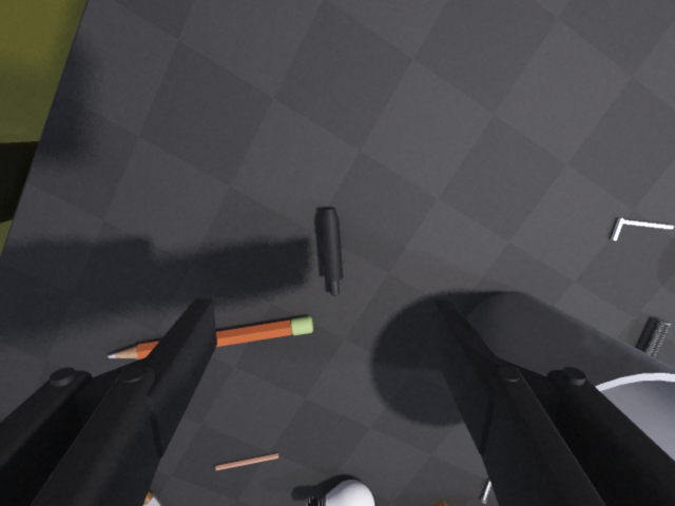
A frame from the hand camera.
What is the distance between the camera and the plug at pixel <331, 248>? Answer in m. ~0.21 meters
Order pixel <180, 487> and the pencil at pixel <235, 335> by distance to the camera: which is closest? the pencil at pixel <235, 335>
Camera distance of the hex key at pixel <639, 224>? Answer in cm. ~22 centimeters
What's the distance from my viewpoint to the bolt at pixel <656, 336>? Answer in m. ~0.24 meters
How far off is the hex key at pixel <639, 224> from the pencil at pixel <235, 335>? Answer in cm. ~25 centimeters
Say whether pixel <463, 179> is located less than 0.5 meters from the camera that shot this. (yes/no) yes
